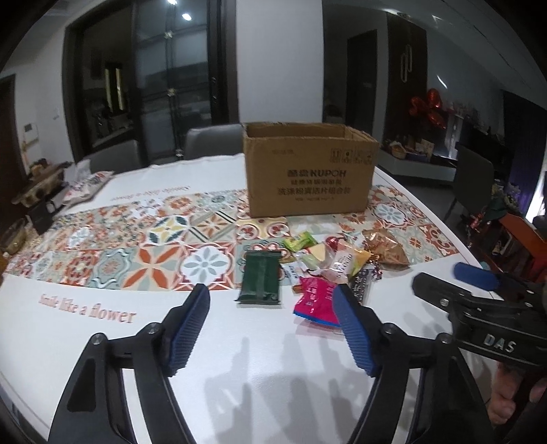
> A case fits the dark green snack packet at (261, 275) snugly. Would there be room to spare if the cardboard box at (303, 168) were put in it instead?
no
> If someone claimed the cardboard box at (303, 168) is smaller than the dark green snack packet at (261, 275), would they be in error?
yes
> Were the patterned tile cloth at (175, 242) exchanged with an item placed at the very middle of the picture, in which direction, right or left, would the patterned tile cloth at (175, 242) be carried?
right
> If the camera were level and pointing due north, would the patterned tile cloth at (175, 242) be toward the west or east?
west
